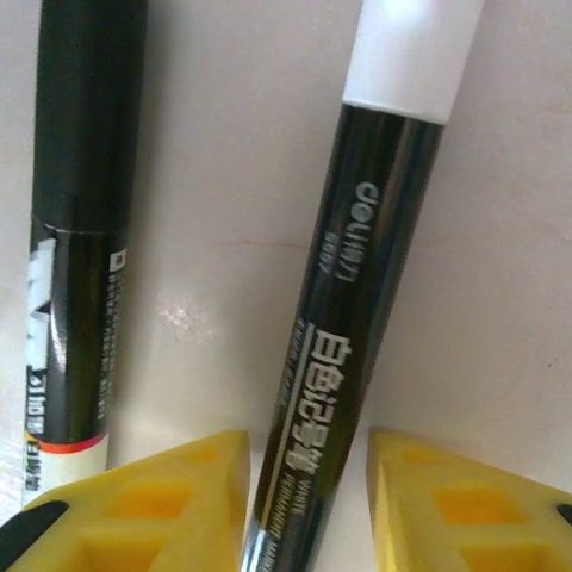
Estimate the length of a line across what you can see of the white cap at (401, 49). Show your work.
True size ≈ 1.5 cm
Opposite edges: (355, 39), (464, 63)
Apparent size = sqrt((464 - 355)^2 + (63 - 39)^2) = 112 px
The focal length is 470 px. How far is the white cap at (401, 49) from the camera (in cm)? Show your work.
Depth = focal length * true size / apparent size = 470 * 1.5 / 112 = 6.3 cm
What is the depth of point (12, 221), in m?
0.090
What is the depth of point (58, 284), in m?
0.077
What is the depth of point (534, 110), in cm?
6.8
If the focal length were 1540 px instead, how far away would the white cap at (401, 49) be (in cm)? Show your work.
Depth = focal length * true size / apparent size = 1540 * 1.5 / 112 = 20.6 cm
